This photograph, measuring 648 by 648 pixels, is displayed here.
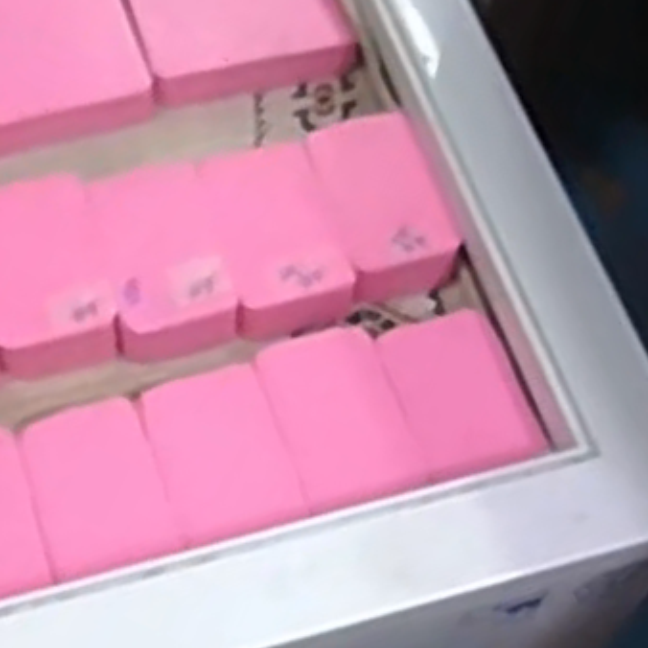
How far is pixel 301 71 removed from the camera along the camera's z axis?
587 mm

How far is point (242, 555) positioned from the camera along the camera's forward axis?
43.5cm

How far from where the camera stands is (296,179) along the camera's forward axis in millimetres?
529

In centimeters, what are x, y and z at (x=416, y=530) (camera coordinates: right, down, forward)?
(3.1, 6.8, 44.2)

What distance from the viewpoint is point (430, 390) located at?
1.616 ft

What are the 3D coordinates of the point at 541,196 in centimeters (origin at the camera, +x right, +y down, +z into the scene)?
(8.3, -4.9, 52.1)

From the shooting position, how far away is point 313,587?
430 millimetres

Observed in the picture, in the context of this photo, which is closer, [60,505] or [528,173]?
[60,505]

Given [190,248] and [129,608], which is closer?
[129,608]

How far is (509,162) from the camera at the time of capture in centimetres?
53.1

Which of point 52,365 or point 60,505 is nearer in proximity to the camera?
point 60,505

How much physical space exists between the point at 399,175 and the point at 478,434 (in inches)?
4.57

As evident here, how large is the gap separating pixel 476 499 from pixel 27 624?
0.503ft

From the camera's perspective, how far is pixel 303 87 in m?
0.592

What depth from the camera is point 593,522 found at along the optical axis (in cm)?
44.2

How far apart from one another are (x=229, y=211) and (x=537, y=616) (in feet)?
0.626

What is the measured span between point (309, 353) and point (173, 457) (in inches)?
2.61

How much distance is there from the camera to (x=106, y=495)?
18.21 inches

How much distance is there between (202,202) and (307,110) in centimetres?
9.1

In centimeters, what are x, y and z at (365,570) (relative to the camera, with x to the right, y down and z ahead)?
(1.3, 8.0, 43.3)

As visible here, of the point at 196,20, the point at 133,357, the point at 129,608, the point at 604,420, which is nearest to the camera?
the point at 129,608

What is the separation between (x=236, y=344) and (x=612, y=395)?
0.143 metres

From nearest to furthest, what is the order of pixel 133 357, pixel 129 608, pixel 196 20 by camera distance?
pixel 129 608, pixel 133 357, pixel 196 20
